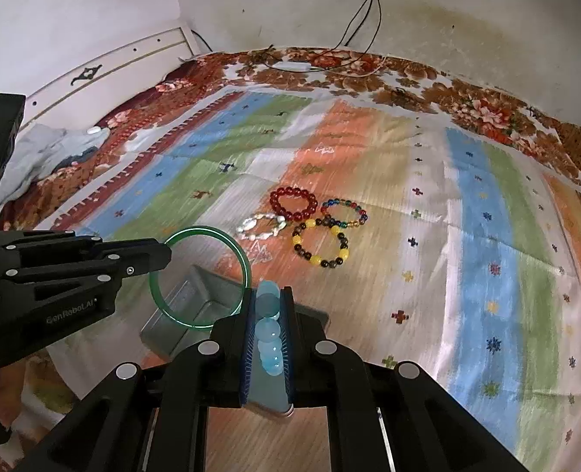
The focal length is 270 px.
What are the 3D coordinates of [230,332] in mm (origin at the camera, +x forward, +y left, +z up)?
(87, 21, -34)

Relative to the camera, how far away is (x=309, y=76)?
0.803 meters

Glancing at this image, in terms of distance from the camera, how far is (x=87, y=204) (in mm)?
410

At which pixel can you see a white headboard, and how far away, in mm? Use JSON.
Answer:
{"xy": [121, 63], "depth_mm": 728}

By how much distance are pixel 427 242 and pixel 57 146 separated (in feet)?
3.010

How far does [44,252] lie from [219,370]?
13.2cm

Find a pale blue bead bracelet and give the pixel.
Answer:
(268,332)

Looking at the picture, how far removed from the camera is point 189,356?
6.9cm

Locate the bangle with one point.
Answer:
(245, 263)

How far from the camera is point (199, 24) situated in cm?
93.8

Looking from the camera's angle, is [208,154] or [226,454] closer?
[226,454]

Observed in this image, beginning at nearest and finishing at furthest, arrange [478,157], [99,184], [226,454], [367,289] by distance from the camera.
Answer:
[226,454] < [367,289] < [99,184] < [478,157]

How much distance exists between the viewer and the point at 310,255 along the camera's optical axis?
32.6 centimetres

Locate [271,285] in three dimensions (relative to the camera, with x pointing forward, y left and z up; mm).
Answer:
(125, 9, -23)

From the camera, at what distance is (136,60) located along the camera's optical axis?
2.562 ft

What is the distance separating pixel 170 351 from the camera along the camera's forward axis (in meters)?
0.233

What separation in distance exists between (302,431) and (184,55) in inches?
54.86

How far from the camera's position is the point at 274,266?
12.64 inches

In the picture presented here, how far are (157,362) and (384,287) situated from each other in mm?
267

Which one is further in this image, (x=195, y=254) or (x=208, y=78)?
(x=208, y=78)
